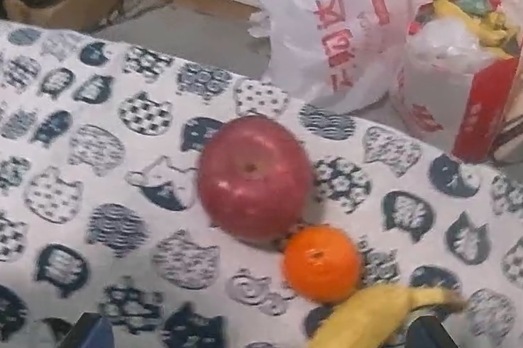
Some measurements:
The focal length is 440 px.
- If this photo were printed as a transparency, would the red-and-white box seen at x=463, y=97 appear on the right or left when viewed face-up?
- right
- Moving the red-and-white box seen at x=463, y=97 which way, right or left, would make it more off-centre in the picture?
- right
